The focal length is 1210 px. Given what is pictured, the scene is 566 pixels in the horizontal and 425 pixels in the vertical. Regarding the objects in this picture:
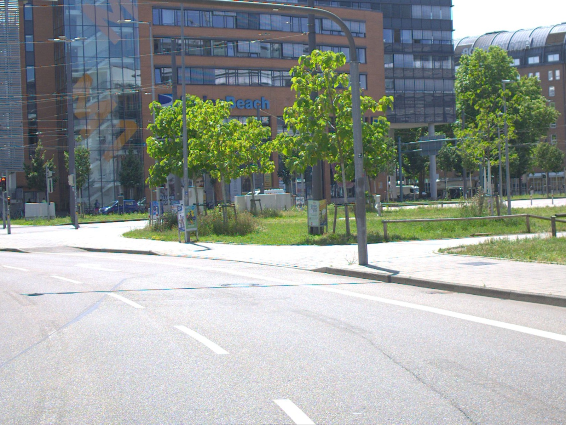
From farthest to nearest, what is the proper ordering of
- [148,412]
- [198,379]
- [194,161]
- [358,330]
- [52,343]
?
[194,161] → [358,330] → [52,343] → [198,379] → [148,412]

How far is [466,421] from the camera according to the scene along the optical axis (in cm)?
836

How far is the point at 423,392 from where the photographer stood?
9748mm

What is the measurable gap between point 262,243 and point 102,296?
18.4 m

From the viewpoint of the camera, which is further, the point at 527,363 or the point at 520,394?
the point at 527,363

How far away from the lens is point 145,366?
37.9 ft

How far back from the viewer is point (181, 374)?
10989 mm

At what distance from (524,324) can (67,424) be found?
780cm

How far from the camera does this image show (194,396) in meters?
9.69

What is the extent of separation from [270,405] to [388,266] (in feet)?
53.5

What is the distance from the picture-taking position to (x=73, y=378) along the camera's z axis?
10.8 metres

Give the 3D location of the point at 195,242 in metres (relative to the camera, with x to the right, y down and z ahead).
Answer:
(-3.08, 1.05, 42.41)

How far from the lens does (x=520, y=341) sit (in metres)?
13.1

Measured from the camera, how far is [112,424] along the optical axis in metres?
8.51

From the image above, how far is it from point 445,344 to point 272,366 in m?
2.47

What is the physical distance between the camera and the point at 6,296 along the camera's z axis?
21191mm

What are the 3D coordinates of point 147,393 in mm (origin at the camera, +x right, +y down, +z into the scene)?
(-1113, 1477, 9957)

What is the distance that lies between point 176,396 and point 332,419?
5.26 feet

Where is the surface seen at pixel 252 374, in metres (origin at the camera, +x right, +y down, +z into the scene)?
(-0.28, 1.45, 10.91)

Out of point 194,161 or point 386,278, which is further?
point 194,161

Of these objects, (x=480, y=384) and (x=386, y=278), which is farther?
(x=386, y=278)

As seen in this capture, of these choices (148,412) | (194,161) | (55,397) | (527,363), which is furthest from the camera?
(194,161)

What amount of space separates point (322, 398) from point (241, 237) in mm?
32974
